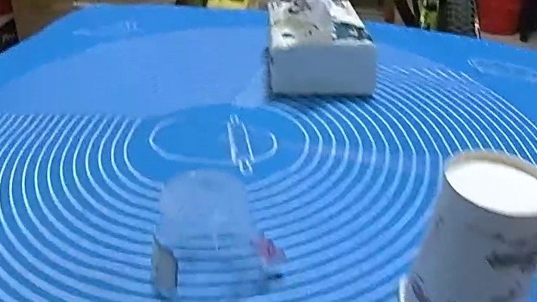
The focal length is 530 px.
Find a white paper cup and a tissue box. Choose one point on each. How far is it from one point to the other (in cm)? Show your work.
White paper cup: at (466, 285), depth ≈ 21.4 cm
Tissue box: at (309, 61), depth ≈ 42.5 cm
Difference in the image plane ≈ 16.6 cm
Depth difference = 42.5 - 21.4 = 21.1 cm
Distance = sqrt(difference in the image plane^2 + depth difference^2) = sqrt(16.6^2 + 21.1^2) = 26.8 cm
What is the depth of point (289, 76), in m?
0.432
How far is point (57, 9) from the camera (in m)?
1.059
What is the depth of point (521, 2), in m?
1.898
